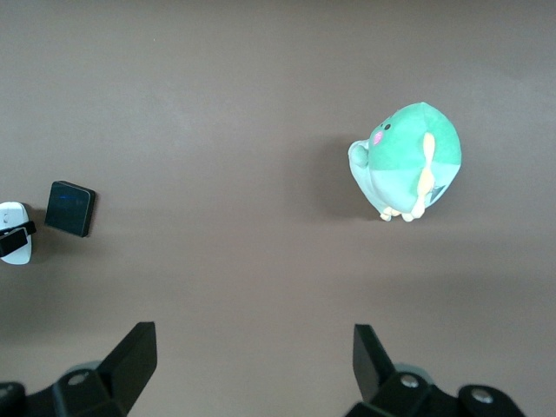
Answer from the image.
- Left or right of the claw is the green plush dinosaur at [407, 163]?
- right
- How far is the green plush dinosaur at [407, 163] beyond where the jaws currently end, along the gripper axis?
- 215 mm
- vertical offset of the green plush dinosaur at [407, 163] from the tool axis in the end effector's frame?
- 86 mm up
